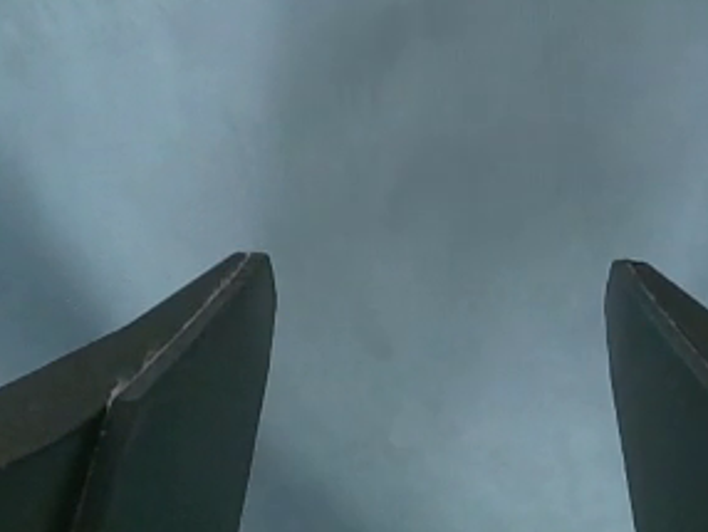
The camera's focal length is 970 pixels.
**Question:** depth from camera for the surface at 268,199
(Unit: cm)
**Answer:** From the look of it, the surface at 268,199 is 19.8 cm from the camera.

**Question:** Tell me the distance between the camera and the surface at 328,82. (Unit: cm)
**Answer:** The camera sees the surface at 328,82 at a depth of 19.0 cm.

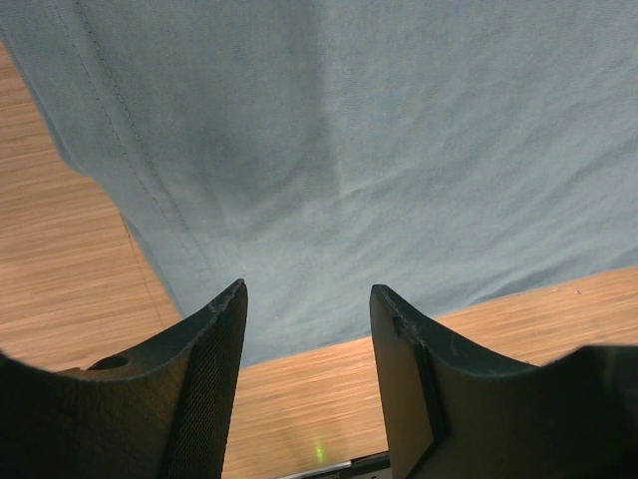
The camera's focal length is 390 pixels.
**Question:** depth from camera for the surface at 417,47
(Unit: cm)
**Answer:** From the look of it, the surface at 417,47 is 14.4 cm from the camera.

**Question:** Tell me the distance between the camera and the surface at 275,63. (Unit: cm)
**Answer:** The camera sees the surface at 275,63 at a depth of 13.9 cm.

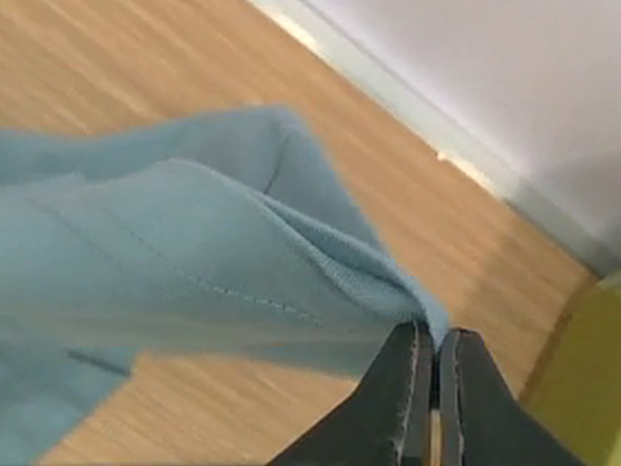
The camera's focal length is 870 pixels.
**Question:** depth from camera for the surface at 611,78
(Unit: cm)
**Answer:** From the look of it, the surface at 611,78 is 50.2 cm from the camera.

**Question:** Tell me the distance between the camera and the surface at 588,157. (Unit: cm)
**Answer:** The camera sees the surface at 588,157 at a depth of 56.7 cm.

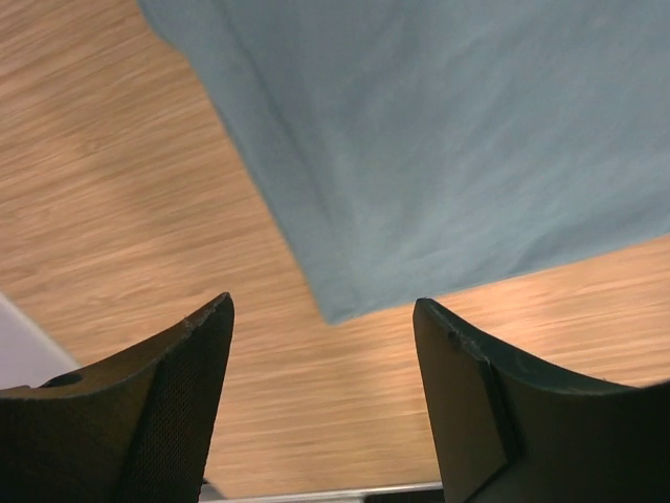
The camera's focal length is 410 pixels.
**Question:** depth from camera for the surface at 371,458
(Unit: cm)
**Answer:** From the look of it, the surface at 371,458 is 32.4 cm from the camera.

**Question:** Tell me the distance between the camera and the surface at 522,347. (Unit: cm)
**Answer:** The camera sees the surface at 522,347 at a depth of 23.6 cm.

